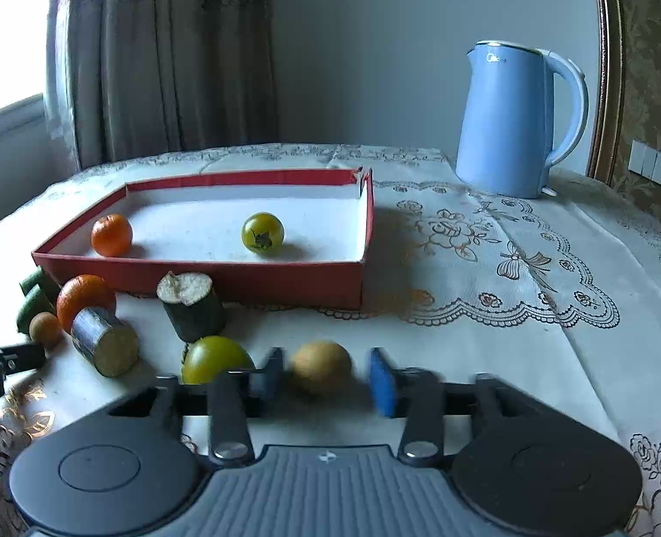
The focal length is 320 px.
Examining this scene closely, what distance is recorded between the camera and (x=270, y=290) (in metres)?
0.197

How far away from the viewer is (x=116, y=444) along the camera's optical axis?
0.161ft

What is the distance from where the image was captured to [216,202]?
1.165 ft

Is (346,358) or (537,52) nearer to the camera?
(346,358)

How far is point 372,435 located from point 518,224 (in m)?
0.300

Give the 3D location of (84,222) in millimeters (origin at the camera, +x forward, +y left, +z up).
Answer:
(287, 279, 54)

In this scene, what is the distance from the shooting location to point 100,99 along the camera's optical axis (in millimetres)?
645

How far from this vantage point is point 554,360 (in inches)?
6.23

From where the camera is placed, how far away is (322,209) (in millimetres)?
329

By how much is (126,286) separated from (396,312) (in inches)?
7.72

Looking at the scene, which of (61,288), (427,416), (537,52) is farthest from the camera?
(537,52)

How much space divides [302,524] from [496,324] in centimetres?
18.9

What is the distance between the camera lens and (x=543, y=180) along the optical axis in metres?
0.391

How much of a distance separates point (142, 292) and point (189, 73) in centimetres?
96.9

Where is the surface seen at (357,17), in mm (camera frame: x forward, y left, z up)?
(915, -101, 913)

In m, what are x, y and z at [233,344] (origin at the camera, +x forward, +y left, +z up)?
(0.142, 0.045, -0.035)

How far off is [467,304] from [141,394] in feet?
0.656

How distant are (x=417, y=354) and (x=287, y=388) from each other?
7.5cm

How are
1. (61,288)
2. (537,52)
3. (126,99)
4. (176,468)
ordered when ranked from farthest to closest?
(126,99), (537,52), (61,288), (176,468)

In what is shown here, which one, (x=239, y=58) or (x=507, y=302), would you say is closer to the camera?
(x=507, y=302)

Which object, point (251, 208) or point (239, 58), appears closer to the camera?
point (251, 208)

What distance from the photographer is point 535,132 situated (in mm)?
356

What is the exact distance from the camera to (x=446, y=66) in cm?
87.5
